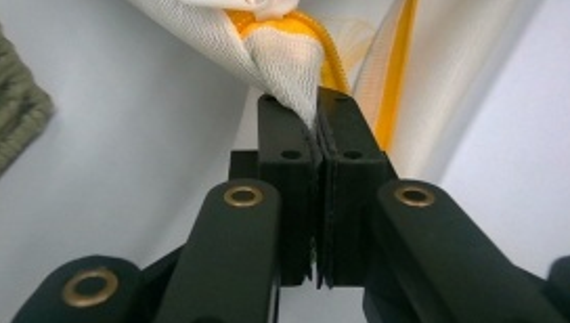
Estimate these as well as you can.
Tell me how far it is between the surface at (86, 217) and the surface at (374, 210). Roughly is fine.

10cm.

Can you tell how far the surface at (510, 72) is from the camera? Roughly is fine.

17cm.

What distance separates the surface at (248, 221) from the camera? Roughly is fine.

7cm.

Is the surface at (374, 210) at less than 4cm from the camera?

Nope.

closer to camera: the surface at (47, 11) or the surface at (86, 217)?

The surface at (86, 217).

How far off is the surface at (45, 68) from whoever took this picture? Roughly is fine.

16cm.

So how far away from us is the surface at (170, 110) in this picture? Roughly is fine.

16cm.

